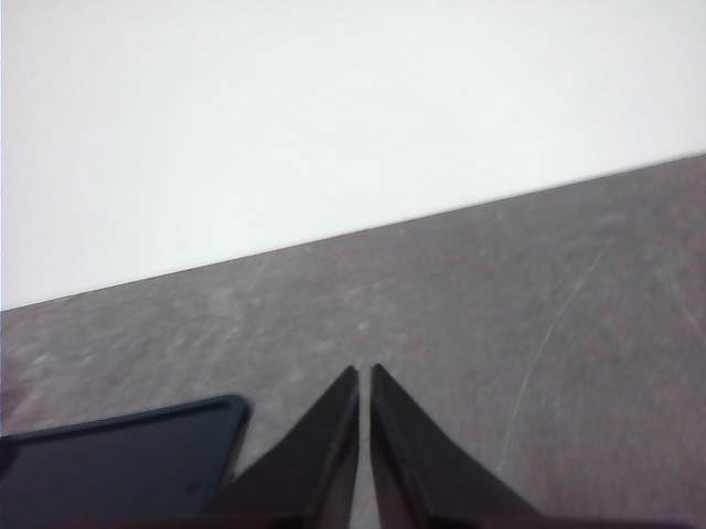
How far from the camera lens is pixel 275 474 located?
0.076 meters

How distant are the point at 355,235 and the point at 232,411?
0.384 meters

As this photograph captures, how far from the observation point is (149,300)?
70.3 cm

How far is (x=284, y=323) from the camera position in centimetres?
55.0

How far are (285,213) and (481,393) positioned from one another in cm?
46.2

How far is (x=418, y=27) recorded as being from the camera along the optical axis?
25.32 inches

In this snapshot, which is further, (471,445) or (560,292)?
(560,292)

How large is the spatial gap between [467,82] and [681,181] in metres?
0.307

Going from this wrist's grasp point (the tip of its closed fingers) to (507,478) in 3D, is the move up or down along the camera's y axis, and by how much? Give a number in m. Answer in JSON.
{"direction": "down", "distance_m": 0.102}

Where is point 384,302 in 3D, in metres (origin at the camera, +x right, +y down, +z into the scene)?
(0.025, 0.043, 0.541)

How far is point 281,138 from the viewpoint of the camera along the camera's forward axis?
70.5 cm

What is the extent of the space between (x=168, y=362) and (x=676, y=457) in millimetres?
461

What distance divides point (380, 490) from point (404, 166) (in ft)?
2.118

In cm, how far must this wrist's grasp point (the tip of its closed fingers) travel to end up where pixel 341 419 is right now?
3.0

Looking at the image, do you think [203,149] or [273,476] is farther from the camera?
[203,149]

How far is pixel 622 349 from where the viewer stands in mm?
385

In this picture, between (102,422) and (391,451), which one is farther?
(102,422)

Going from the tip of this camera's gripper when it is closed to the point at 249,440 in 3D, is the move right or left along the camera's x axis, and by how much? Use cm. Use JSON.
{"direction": "left", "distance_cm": 8.9}

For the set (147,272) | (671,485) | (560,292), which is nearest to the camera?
(671,485)

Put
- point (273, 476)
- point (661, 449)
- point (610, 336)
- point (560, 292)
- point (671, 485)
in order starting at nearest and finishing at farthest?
point (273, 476), point (671, 485), point (661, 449), point (610, 336), point (560, 292)

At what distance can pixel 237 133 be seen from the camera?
27.64 inches

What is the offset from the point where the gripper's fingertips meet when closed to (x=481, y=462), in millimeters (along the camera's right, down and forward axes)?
(76, 99, 197)

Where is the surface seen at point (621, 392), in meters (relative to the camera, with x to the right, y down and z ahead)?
(0.180, 0.090, 0.346)

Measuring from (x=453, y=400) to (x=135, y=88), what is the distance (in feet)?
1.939

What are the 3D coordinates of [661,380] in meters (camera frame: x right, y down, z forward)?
(0.208, 0.082, 0.347)

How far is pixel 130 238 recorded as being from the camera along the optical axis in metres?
0.770

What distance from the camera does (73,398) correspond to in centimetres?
51.0
